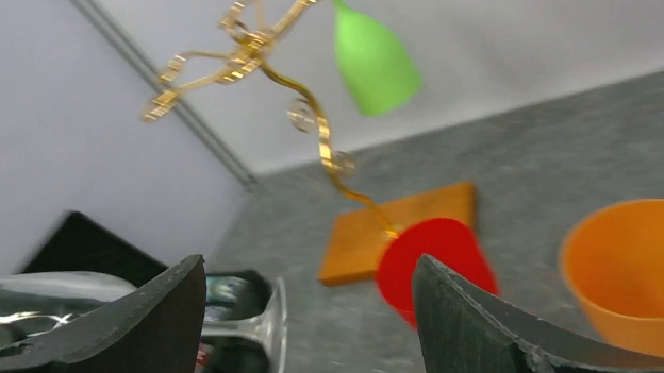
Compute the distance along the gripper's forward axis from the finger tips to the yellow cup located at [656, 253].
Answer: The gripper's remaining advance to be level with the yellow cup located at [656, 253] is 8.1 centimetres.
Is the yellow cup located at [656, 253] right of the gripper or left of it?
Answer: To center on the yellow cup located at [656, 253], the arm must translate right.
